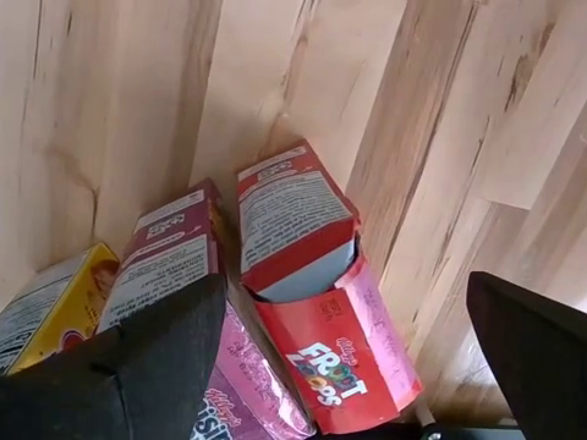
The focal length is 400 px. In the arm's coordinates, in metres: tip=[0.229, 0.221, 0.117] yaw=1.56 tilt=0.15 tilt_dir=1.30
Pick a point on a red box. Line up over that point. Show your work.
Red box: at (312, 293)
Where the gripper would land: (350, 280)
Error right in the picture ≈ -0.011 m
Error up in the picture ≈ -0.003 m
Picture right, in the arm's axes = (cos(yaw), sin(yaw)) = (cos(1.56), sin(1.56)) = (0.011, 1.000)
Picture up, in the arm's axes = (-sin(yaw), cos(yaw)) = (-1.000, 0.011)
Move = error right × picture right + error up × picture up = -0.011 × (0.011, 1.000) + (-0.003) × (-1.000, 0.011) = (0.003, -0.011) m
New position = tip + move = (0.229, 0.221) + (0.003, -0.011) = (0.232, 0.210) m
Distance to move = √(0.003² + (-0.011)²) = 0.011 m
Lined up before the move (within 0.02 m)? 0.011 < 0.02, so yes
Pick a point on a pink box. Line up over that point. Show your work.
Pink box: at (179, 264)
Where the gripper would land: (350, 280)
Error right in the picture ≈ -0.053 m
Error up in the picture ≈ -0.009 m (measured parallel to the ground, though from here the point appears above the landing spot)
Picture right, in the arm's axes = (cos(yaw), sin(yaw)) = (cos(1.56), sin(1.56)) = (0.011, 1.000)
Picture up, in the arm's axes = (-sin(yaw), cos(yaw)) = (-1.000, 0.011)
Move = error right × picture right + error up × picture up = -0.053 × (0.011, 1.000) + (-0.009) × (-1.000, 0.011) = (0.008, -0.053) m
New position = tip + move = (0.229, 0.221) + (0.008, -0.053) = (0.237, 0.168) m
Distance to move = √(0.008² + (-0.053)²) = 0.054 m
Lined up before the move (within 0.02 m)? 0.054 ≥ 0.02, so no
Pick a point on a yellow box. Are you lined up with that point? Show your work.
Yellow box: at (43, 311)
Where the gripper would land: (350, 280)
Error right in the picture ≈ -0.120 m
Error up in the picture ≈ -0.042 m
Picture right, in the arm's axes = (cos(yaw), sin(yaw)) = (cos(1.56), sin(1.56)) = (0.011, 1.000)
Picture up, in the arm's axes = (-sin(yaw), cos(yaw)) = (-1.000, 0.011)
Move = error right × picture right + error up × picture up = -0.120 × (0.011, 1.000) + (-0.042) × (-1.000, 0.011) = (0.041, -0.120) m
New position = tip + move = (0.229, 0.221) + (0.041, -0.120) = (0.270, 0.101) m
Distance to move = √(0.041² + (-0.120)²) = 0.127 m
Lined up (within 0.02 m)? 0.127 ≥ 0.02, so no
